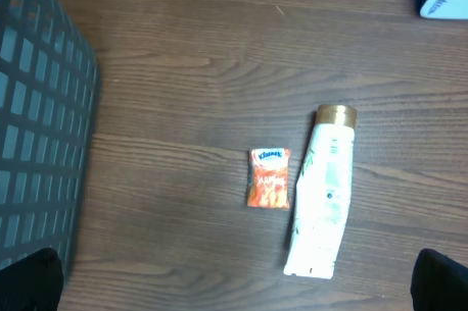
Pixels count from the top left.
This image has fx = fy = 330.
- the white tube width: 6.3 cm.
- the white tube longest dimension: 20.9 cm.
- measured depth of the white tube: 39.5 cm.
